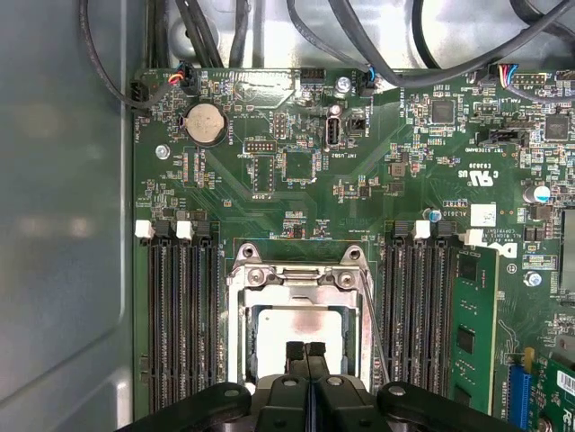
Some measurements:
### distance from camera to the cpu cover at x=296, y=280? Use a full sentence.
The estimated depth of the cpu cover at x=296, y=280 from the camera is 18.3 centimeters.

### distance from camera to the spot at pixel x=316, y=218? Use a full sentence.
The estimated depth of the spot at pixel x=316, y=218 from the camera is 18.7 centimeters.

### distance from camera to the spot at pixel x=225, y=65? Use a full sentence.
The estimated depth of the spot at pixel x=225, y=65 from the camera is 20.1 centimeters.

